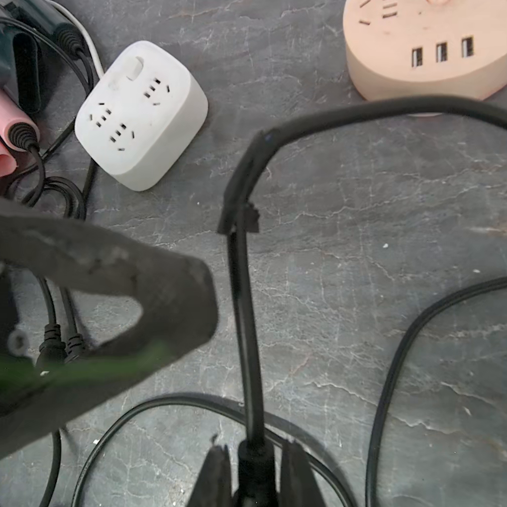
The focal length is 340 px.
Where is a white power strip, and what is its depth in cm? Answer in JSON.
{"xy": [142, 115], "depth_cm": 25.7}
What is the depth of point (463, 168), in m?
0.191
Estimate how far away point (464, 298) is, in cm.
17.2
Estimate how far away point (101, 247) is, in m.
0.066
